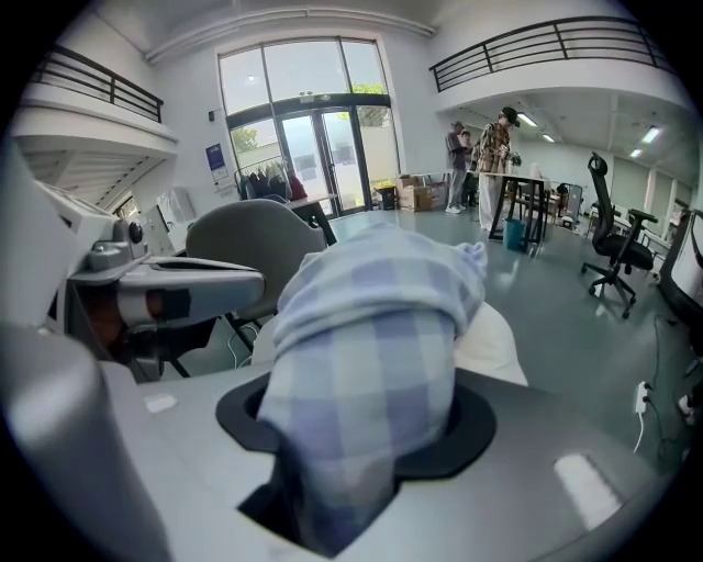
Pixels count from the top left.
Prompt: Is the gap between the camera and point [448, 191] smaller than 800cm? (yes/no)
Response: yes

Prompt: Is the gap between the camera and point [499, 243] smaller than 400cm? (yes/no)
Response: yes

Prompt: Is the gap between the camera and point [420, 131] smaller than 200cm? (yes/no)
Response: no

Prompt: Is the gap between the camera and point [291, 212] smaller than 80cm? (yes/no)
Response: yes

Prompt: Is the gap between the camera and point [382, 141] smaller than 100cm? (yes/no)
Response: no

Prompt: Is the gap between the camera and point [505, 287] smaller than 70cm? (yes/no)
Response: no

